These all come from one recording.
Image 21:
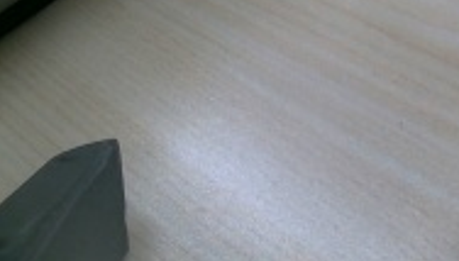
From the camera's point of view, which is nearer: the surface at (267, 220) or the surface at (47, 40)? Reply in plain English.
Comparing how far the surface at (267, 220) and the surface at (47, 40) are from the camera, the nearer is the surface at (267, 220).

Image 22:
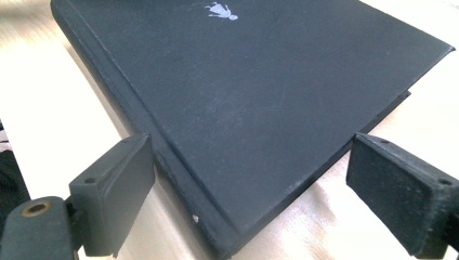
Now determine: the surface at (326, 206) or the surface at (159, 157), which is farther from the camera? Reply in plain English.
Between the surface at (326, 206) and the surface at (159, 157), the greater distance from the camera belongs to the surface at (326, 206).

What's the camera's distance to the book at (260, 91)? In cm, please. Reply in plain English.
Looking through the camera, the book at (260, 91) is about 10.5 cm away.

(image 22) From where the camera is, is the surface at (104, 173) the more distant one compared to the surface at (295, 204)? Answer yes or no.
no

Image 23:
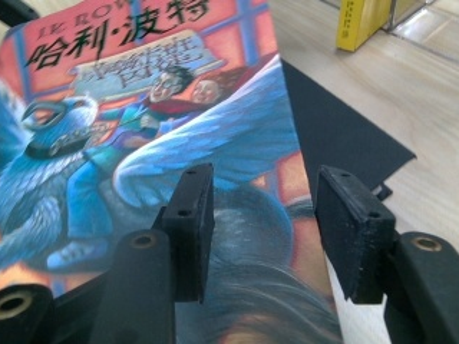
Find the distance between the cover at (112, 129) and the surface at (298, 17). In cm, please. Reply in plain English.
The segment joining the cover at (112, 129) and the surface at (298, 17) has a length of 18.5 cm.

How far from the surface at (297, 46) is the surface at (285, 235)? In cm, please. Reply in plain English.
The segment joining the surface at (285, 235) and the surface at (297, 46) has a length of 18.1 cm.

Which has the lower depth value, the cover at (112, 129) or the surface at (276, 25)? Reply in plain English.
Comparing the cover at (112, 129) and the surface at (276, 25), the smaller distance from the camera belongs to the cover at (112, 129).

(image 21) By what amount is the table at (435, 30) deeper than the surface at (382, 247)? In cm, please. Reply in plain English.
From the viewpoint, the table at (435, 30) is farther than the surface at (382, 247) by approximately 2.5 cm.

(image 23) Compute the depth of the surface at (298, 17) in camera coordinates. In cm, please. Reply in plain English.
In camera coordinates, the surface at (298, 17) has a depth of 24.4 cm.

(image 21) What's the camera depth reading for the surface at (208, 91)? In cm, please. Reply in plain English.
The surface at (208, 91) lies at roughly 12.2 cm from the camera.

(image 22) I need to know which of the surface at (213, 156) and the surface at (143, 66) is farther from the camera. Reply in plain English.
Comparing the surface at (143, 66) and the surface at (213, 156), the more distant object is the surface at (143, 66).

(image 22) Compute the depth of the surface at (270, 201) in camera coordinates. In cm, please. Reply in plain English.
The camera is separated from the surface at (270, 201) by 8.5 cm.

